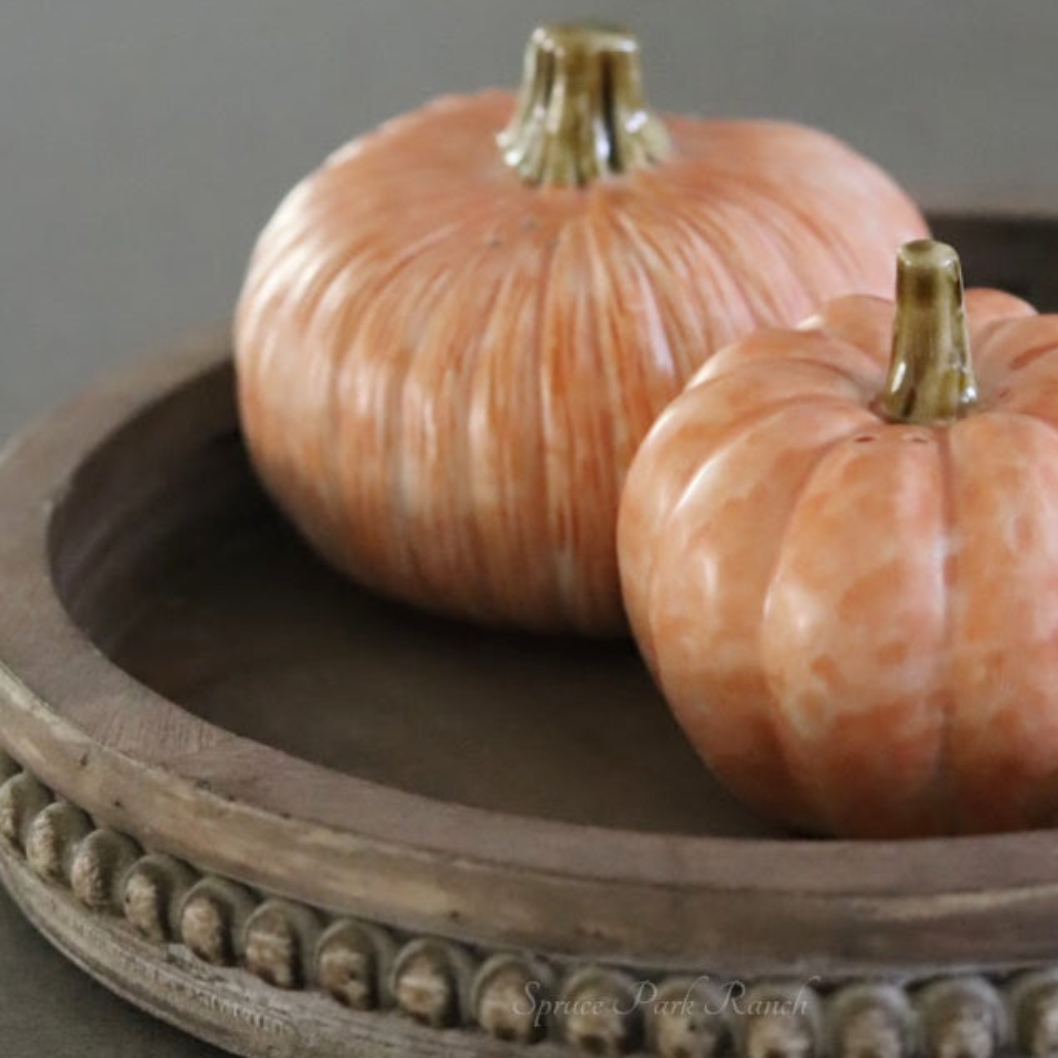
Query: In the real world, how long is the pumpkin stem at [928, 340] (centimeters)? A rough figure will do. Answer in a sentence.
Result: End to end, the pumpkin stem at [928, 340] spans about 4 cm.
Query: Report the depth value at the pumpkin stem at [928, 340]. In centimeters, please. A rough figure will do. Answer in a sentence.
Result: The pumpkin stem at [928, 340] appears at a camera distance of 69 cm.
Query: I'm curious how wide the ceramic pumpkin at [525, 322] is. In centimeters, please. A rough figure will do. Answer in a sentence.
Result: Measured across, the ceramic pumpkin at [525, 322] comes to 14 cm.
Query: Camera-to-ceramic pumpkin at [525, 322] range (centimeters)? A rough figure will do. Answer in a sentence.
Result: Along the camera's viewing axis, the ceramic pumpkin at [525, 322] is 78 cm out.
